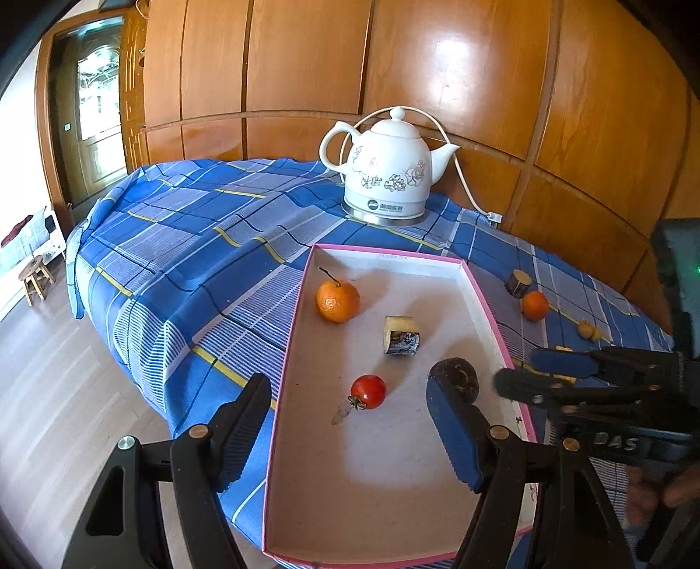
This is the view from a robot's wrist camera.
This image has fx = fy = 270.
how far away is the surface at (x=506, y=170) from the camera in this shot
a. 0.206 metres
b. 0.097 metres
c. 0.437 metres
c. 0.437 metres
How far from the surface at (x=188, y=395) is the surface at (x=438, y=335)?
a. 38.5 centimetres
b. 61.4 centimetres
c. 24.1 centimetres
c. 24.1 centimetres
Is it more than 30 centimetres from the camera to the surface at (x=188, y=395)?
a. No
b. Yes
a. No
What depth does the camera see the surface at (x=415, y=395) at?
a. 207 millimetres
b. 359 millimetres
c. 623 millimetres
a. 207 millimetres
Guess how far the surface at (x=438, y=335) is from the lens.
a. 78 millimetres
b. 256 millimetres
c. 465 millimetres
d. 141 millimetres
b. 256 millimetres
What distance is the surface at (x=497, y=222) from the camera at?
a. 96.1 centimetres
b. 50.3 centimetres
b. 50.3 centimetres
